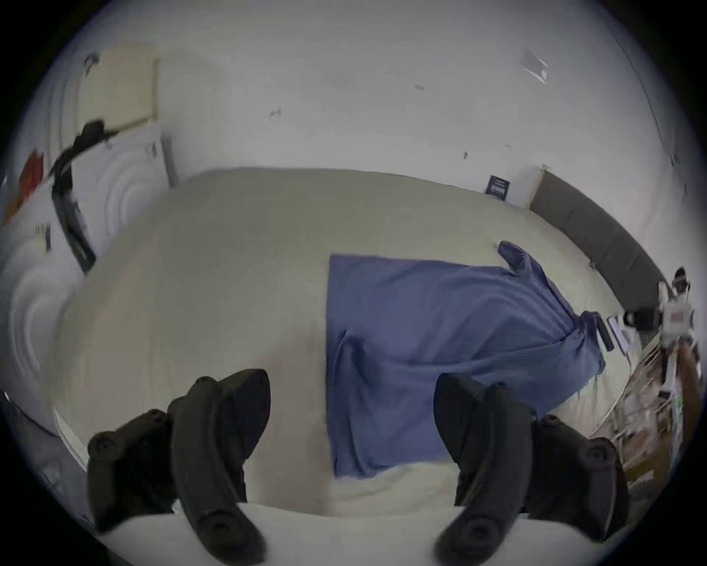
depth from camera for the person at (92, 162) This photo doesn't show any person.
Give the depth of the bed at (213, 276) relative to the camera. approximately 32.3 cm
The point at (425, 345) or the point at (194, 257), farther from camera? the point at (194, 257)
